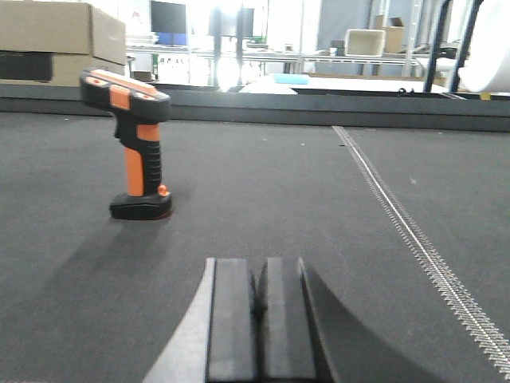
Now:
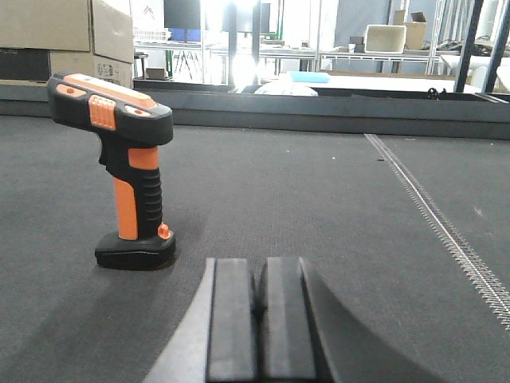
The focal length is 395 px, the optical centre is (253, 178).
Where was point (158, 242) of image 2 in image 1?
[158, 198]
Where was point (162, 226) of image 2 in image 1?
[162, 186]
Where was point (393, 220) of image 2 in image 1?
[344, 187]
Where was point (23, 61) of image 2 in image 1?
[27, 62]
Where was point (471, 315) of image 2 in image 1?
[387, 243]
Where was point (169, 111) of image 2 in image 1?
[167, 97]
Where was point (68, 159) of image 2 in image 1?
[75, 146]
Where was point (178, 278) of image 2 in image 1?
[174, 223]
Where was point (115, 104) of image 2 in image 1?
[129, 90]
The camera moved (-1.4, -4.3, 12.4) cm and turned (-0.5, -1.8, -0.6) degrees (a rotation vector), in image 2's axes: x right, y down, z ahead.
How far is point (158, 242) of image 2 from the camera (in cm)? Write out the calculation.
Same point in image 1: (158, 198)
Lens distortion: small
Corrected for the turn = (158, 198) rotated by (0.5, 1.8, 0.6) degrees = (171, 193)
Shift in y = 193 - 242 = -49 px
Pixels from centre = 193 - 178 = 15 px
Depth = (focal length × move down - pixels from centre × move ahead) / shift = (395 × (-4.3) - 15 × 12.4) / (-49) = (-1698.5 - 186) / (-49) = -1884.5 / (-49) = 38.5 cm
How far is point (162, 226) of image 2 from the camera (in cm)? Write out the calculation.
Same point in image 1: (162, 186)
Lens distortion: small
Corrected for the turn = (162, 186) rotated by (0.5, 1.8, 0.6) degrees = (175, 182)
Shift in y = 182 - 226 = -44 px
Pixels from centre = 182 - 178 = 4 px
Depth = (focal length × move down - pixels from centre × move ahead) / shift = (395 × (-4.3) - 4 × 12.4) / (-44) = (-1698.5 - 49.6) / (-44) = -1748.1 / (-44) = 39.7 cm
